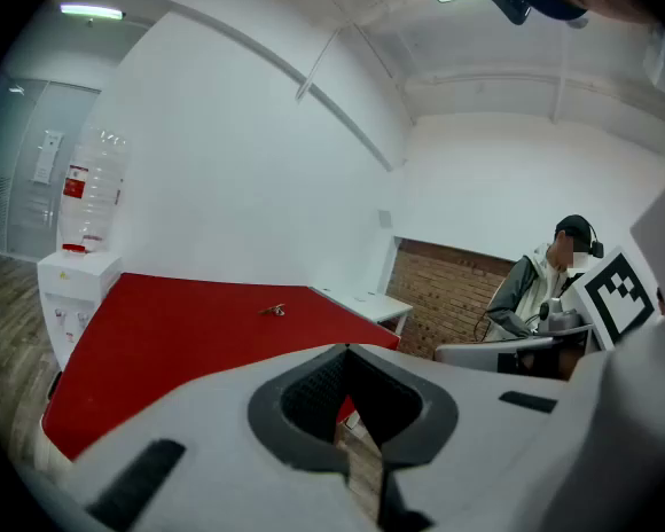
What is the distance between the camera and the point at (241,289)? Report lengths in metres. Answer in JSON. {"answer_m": 0.93}
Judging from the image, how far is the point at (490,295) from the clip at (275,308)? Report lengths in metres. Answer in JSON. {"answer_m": 1.92}
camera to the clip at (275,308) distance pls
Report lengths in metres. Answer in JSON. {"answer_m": 0.79}
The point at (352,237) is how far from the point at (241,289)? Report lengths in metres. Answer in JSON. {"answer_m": 1.11}
